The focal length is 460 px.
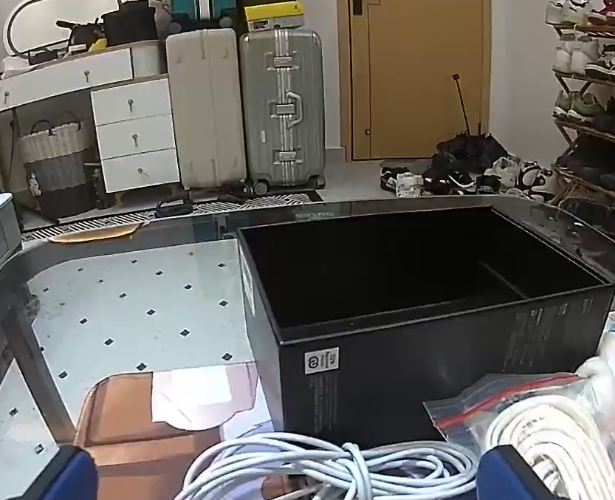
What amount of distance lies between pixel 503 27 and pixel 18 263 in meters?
2.674

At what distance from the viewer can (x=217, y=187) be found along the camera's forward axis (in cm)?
197.9

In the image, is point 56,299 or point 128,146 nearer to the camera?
point 56,299

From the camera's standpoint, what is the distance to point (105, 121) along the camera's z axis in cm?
176.1

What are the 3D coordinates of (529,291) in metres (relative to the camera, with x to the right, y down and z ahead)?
(0.139, 0.022, 0.260)

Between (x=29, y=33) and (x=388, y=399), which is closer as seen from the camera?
(x=388, y=399)

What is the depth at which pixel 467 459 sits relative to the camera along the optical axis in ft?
0.570

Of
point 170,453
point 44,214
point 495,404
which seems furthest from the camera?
point 44,214

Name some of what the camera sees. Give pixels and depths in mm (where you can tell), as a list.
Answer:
- open black box [428,299]: 305 mm
- coiled white cable [320,486]

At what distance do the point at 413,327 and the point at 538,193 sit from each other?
2.054 m

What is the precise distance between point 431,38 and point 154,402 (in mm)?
2572

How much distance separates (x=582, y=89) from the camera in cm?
160.2

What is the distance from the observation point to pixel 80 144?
6.017ft

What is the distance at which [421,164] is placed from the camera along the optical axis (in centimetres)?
243.0

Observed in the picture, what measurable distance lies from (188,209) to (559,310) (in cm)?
175.9

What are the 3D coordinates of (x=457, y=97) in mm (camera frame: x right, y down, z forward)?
(873, -917, 2467)

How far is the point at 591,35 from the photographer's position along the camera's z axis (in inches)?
55.31

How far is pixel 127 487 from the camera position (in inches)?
6.81
